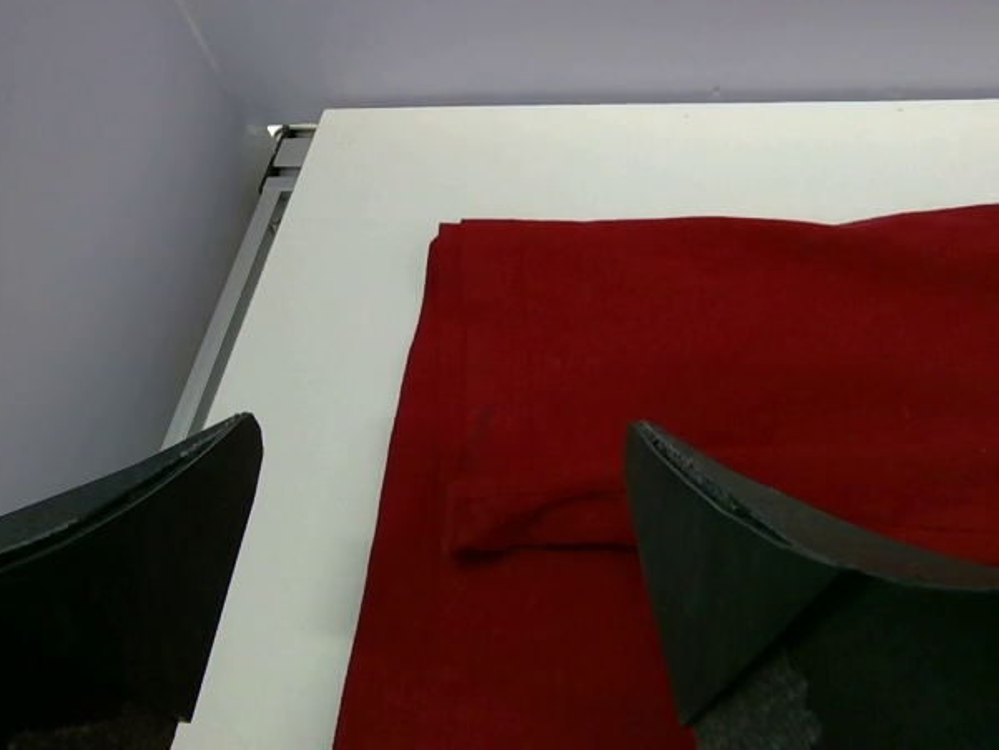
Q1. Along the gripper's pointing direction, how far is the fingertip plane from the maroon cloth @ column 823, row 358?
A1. 0.068 m

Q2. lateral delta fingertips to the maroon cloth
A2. 0.134 m right

